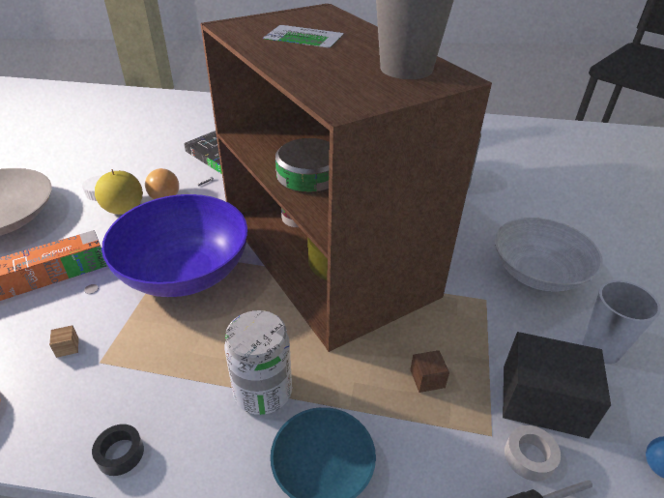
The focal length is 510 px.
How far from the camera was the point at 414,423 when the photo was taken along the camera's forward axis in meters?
0.576

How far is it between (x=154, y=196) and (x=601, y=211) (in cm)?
77.2

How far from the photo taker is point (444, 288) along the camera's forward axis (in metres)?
0.714

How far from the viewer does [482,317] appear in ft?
2.292

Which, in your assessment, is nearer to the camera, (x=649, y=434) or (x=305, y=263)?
(x=649, y=434)

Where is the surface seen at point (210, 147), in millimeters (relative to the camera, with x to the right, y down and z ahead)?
(-238, -199, 1000)

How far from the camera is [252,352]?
514mm

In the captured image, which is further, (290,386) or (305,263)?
(305,263)

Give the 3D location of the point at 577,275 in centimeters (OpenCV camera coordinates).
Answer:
(35.8, 3.8, 74.7)

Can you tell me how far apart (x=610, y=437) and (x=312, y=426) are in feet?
1.084

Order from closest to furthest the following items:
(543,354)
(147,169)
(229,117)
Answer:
(543,354), (229,117), (147,169)

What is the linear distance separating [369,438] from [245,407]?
14.2 cm

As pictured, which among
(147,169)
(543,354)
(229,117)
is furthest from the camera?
(147,169)

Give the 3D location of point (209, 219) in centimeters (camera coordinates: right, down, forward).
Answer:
(-19.2, -4.5, 79.9)

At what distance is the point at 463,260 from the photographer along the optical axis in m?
0.788

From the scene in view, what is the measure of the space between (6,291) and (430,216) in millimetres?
581

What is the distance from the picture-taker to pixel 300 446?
1.794 feet

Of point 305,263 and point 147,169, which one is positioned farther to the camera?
point 147,169

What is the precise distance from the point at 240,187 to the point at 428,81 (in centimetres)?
39.7

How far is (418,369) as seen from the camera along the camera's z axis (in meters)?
0.594

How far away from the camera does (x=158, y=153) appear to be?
3.332 ft

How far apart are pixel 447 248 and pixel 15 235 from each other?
0.671 m

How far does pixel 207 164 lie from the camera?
0.984m
